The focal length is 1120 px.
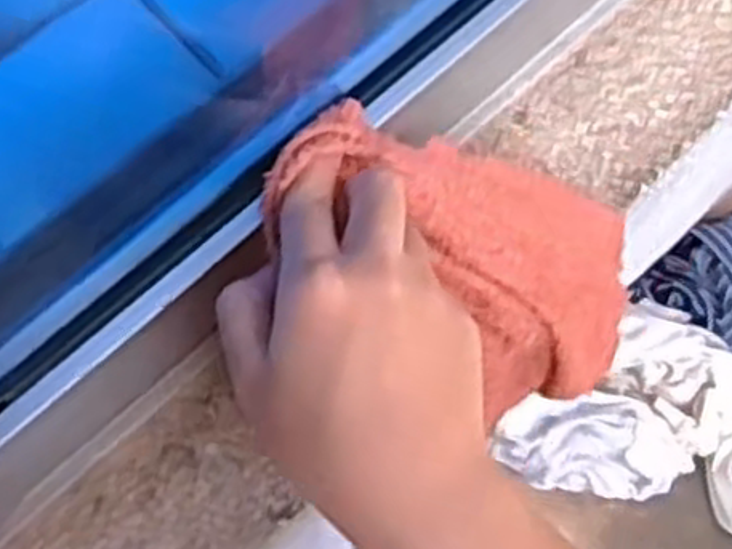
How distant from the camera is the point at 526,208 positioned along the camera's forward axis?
0.450m

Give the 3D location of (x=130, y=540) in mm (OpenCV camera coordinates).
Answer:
(-90, 102, 427)

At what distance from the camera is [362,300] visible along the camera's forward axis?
13.02 inches

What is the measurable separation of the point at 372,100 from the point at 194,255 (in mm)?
86

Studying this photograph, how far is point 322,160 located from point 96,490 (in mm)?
161

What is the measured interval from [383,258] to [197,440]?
0.143m

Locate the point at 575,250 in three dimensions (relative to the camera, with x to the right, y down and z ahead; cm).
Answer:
(8.9, -1.0, 48.1)

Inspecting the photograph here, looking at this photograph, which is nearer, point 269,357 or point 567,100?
point 269,357

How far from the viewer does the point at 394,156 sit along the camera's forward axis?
0.390 m

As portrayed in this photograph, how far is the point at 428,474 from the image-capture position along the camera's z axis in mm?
323

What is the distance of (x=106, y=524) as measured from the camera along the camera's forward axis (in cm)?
42.7

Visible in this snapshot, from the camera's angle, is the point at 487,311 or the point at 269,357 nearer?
the point at 269,357

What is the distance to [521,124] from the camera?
19.88 inches

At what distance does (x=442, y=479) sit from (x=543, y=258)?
16.1cm

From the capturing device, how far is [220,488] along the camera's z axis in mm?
435

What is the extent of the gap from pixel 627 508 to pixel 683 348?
20.5 centimetres

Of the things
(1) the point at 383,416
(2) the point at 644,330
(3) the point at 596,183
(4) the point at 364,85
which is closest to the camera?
(1) the point at 383,416

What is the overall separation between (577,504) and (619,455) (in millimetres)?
118

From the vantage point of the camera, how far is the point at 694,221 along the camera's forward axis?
57.76 inches

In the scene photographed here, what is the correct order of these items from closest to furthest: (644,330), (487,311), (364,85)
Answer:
1. (364,85)
2. (487,311)
3. (644,330)

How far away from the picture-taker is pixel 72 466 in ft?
1.407

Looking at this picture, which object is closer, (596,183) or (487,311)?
(487,311)

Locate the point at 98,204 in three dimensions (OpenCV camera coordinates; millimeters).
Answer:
(-108, -28, 447)
